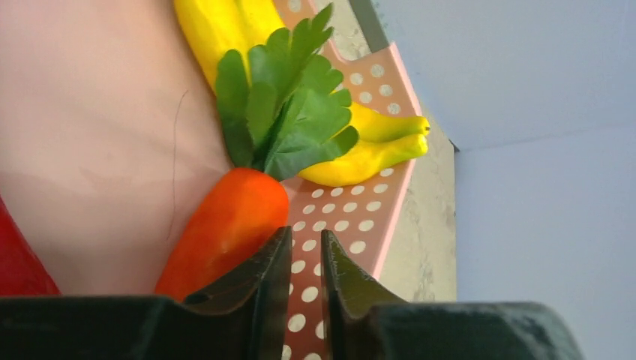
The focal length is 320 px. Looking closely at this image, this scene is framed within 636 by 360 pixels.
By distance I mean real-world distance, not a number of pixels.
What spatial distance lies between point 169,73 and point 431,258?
1.317 feet

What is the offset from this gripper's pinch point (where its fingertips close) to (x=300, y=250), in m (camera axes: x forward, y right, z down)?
(0.029, -0.005, 0.013)

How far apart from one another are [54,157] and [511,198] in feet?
2.158

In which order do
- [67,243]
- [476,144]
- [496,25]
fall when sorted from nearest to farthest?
[67,243] → [496,25] → [476,144]

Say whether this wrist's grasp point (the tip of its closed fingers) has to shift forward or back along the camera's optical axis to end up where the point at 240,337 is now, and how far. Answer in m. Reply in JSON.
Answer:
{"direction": "back", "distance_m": 0.093}

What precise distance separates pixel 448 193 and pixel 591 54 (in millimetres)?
267

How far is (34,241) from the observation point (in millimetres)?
117

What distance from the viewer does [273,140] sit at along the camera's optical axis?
0.533ft

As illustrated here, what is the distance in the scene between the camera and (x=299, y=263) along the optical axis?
0.170m

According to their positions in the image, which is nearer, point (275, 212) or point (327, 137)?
point (275, 212)

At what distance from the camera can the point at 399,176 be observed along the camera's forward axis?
196 mm

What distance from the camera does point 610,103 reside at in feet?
1.628

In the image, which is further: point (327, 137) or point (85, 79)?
point (327, 137)

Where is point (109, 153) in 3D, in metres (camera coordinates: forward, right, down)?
(0.139, -0.092, -0.012)

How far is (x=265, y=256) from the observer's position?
0.104 meters

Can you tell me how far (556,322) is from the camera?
32mm

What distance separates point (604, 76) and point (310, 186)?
0.485 m

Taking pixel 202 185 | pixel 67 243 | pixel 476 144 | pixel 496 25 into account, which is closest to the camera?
pixel 67 243

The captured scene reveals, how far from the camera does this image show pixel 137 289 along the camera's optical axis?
14.3 cm

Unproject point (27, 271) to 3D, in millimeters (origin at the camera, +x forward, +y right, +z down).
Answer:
(109, -100, 30)

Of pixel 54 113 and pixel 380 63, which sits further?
pixel 380 63

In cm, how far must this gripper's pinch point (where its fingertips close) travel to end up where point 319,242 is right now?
3.2

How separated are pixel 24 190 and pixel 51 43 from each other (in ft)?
0.195

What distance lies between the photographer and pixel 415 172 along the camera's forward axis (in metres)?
0.441

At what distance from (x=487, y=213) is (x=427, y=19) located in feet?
1.269

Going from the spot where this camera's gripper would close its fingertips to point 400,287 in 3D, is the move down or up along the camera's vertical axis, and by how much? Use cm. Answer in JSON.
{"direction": "down", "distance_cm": 9.4}

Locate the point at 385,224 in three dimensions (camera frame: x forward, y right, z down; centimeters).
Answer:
(17.5, 3.4, 2.3)
